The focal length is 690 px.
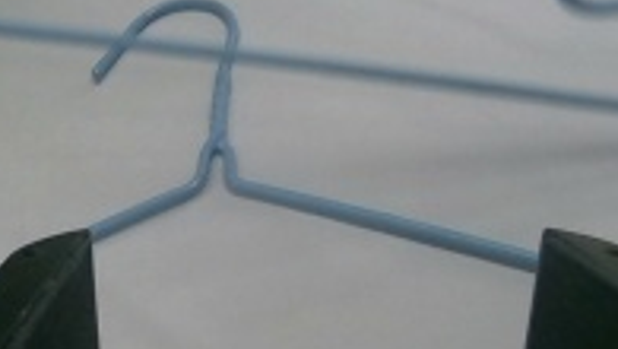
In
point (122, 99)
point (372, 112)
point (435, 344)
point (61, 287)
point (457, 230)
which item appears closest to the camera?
point (61, 287)

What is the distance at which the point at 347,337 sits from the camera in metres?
0.200

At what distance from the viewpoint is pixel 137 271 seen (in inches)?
8.77

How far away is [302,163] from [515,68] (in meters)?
0.082

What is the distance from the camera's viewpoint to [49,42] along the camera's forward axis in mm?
299

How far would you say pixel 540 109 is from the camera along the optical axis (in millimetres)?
240

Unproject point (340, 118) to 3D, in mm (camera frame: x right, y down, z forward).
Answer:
(11, -19, 249)

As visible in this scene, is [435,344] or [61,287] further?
[435,344]

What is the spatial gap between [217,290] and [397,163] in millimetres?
73

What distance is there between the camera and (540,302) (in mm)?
104

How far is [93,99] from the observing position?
27.3cm

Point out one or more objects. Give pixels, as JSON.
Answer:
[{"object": "held hanger", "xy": [530, 90]}]

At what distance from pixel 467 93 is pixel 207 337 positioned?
0.123 m

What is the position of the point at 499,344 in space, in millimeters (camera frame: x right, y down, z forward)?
(53, 48, 193)

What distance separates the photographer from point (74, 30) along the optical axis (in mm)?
296

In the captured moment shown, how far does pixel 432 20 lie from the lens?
271 millimetres

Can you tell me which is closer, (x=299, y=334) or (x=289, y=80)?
(x=299, y=334)
